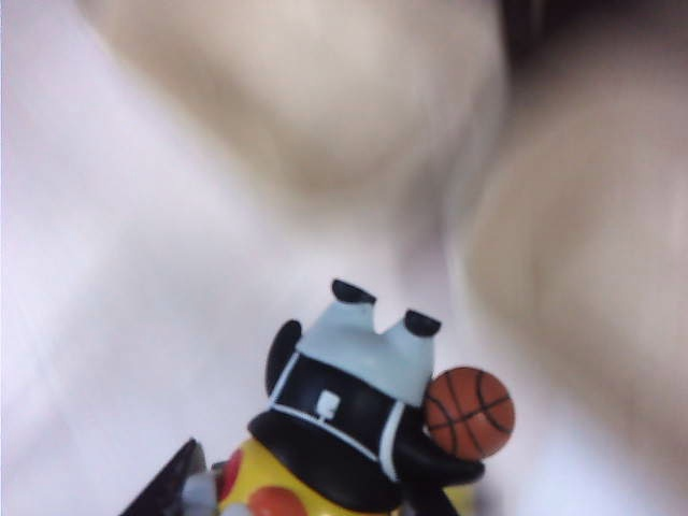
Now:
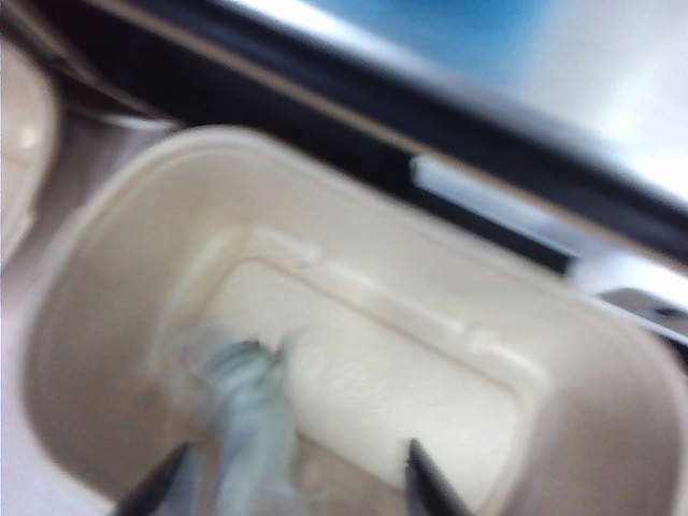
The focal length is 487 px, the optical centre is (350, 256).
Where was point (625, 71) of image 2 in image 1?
out of view
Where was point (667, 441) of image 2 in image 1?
out of view
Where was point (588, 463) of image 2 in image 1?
out of view
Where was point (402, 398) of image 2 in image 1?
out of view
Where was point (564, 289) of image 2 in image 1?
out of view
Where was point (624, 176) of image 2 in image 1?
out of view
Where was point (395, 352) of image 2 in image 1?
out of view
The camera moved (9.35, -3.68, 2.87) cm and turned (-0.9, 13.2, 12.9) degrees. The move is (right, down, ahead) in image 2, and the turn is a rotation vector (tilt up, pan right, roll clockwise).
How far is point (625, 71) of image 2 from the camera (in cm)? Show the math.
In image 1: out of view, so can't triangulate
Depth by eye ≈ 8.4 cm
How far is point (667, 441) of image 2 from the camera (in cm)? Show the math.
In image 1: out of view, so can't triangulate
Depth by eye ≈ 13.5 cm
